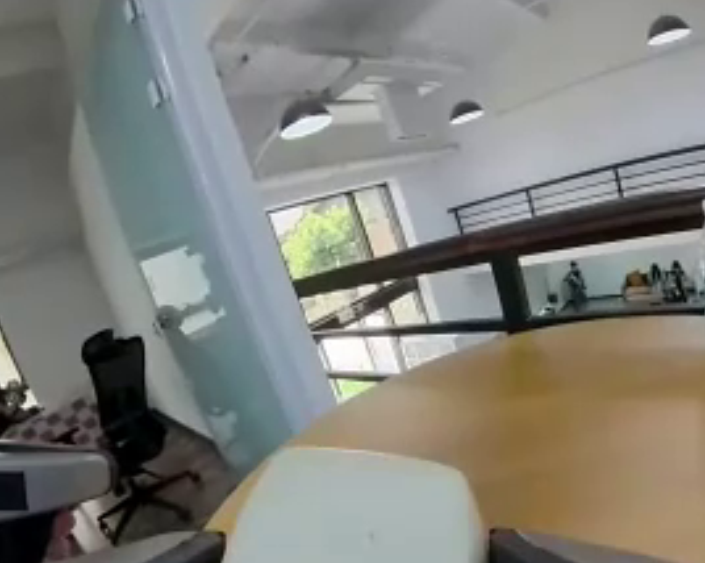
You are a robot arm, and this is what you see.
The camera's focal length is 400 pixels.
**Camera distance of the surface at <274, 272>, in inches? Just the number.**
53.4

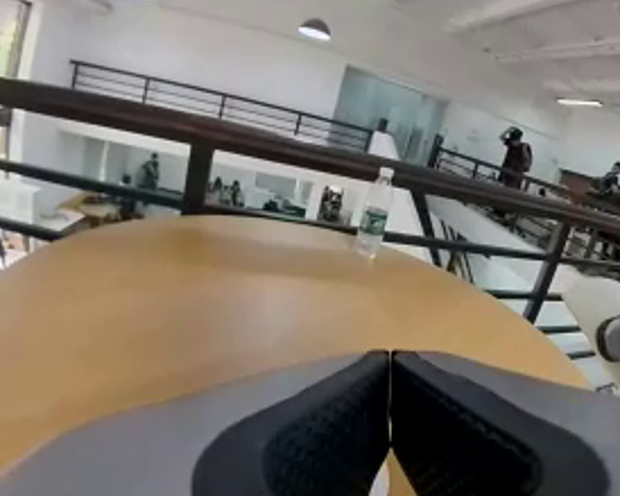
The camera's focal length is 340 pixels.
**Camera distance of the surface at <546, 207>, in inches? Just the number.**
43.1

